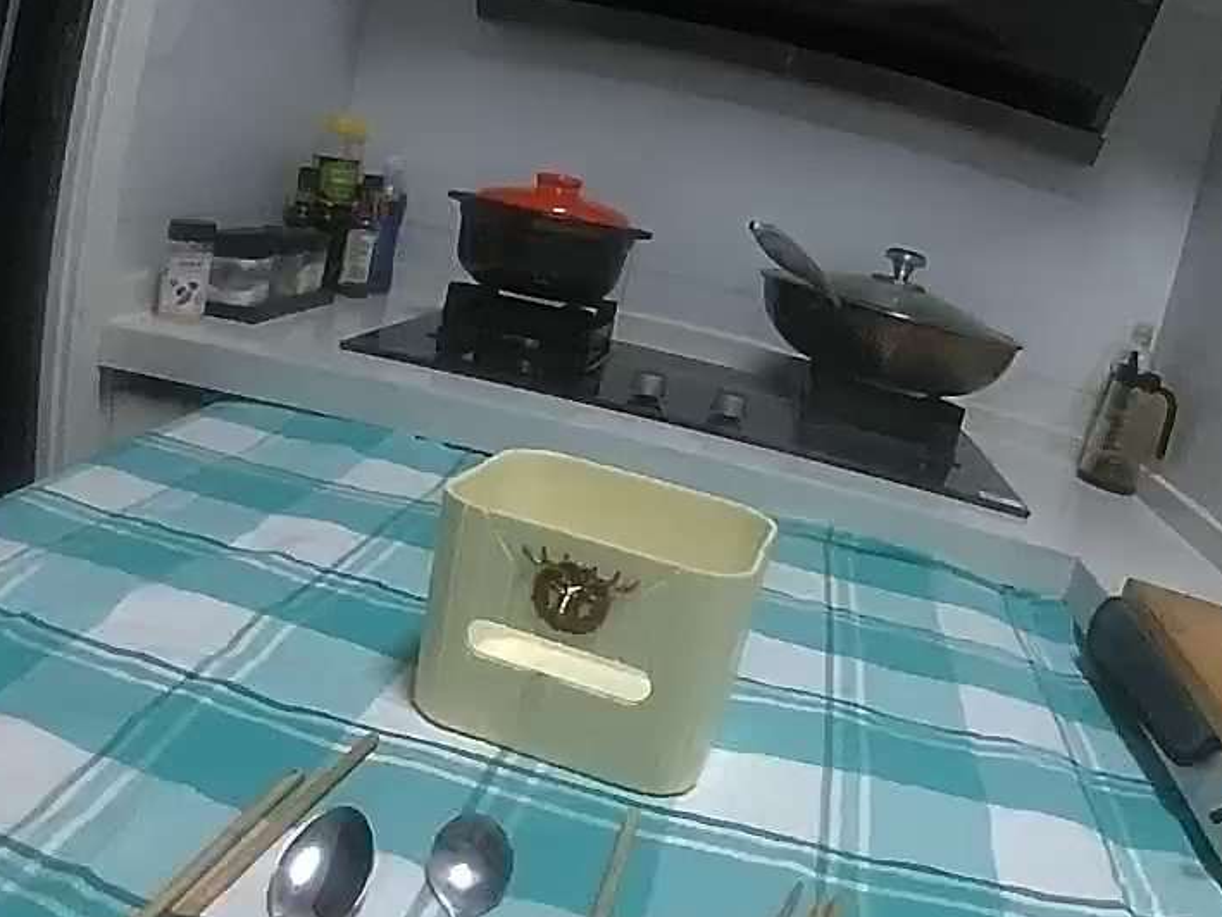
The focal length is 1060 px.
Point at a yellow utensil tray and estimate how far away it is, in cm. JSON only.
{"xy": [586, 593], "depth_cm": 50.3}
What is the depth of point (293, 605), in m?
0.63
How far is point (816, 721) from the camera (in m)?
0.65
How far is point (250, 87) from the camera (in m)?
1.12
